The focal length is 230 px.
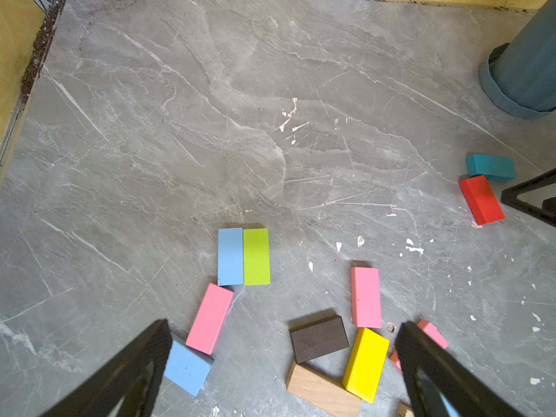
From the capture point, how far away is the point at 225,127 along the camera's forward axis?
331 mm

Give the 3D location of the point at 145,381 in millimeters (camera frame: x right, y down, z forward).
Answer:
(-48, 59, 87)

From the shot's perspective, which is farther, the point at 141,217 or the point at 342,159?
the point at 342,159

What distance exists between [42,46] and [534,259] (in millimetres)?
791

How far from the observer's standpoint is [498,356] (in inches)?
10.91

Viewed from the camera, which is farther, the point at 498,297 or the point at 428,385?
the point at 498,297

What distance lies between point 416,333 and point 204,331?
22.3 centimetres

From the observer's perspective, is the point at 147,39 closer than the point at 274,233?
No

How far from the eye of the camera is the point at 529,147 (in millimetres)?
362

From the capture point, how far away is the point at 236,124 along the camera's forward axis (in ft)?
1.095

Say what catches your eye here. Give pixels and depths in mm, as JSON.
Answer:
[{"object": "pink block", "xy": [210, 318], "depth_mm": 251}, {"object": "green block", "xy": [256, 256], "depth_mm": 273}, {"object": "yellow block", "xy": [366, 364], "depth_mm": 252}, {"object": "light blue block", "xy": [230, 256], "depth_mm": 270}, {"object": "dark brown block", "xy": [319, 337], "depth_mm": 256}]

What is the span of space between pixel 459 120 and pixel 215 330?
0.450 meters

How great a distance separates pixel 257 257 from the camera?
272 millimetres

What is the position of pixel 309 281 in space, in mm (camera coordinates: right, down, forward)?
(38, 83, 285)

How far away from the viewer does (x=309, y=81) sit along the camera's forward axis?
1.198 ft

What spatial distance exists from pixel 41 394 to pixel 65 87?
0.353 meters

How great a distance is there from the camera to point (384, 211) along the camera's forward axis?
12.44 inches

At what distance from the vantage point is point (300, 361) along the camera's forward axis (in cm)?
24.9
